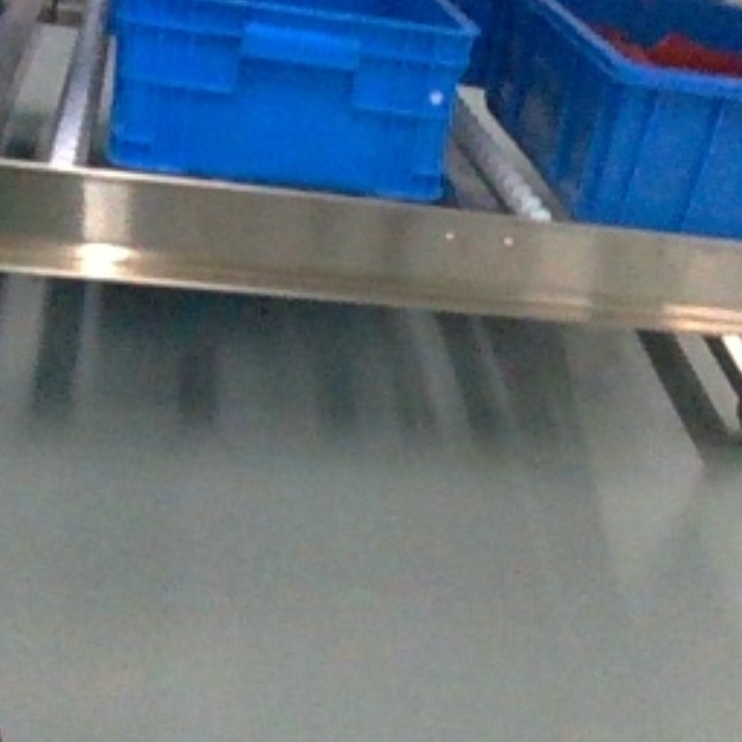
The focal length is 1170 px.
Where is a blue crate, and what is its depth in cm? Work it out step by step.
Location: (294, 59)
Edge pixels: (118, 35), (460, 80)
Apparent size = √((460 − 118)² + (80 − 35)²) = 345 px
Real size ≈ 29.5 cm
Distance = focal length × real size ÷ apparent size = 1170 × 29.5 ÷ 345 = 100.0 cm
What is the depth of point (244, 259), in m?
1.038
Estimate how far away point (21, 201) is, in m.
0.989
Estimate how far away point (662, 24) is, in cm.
146.1
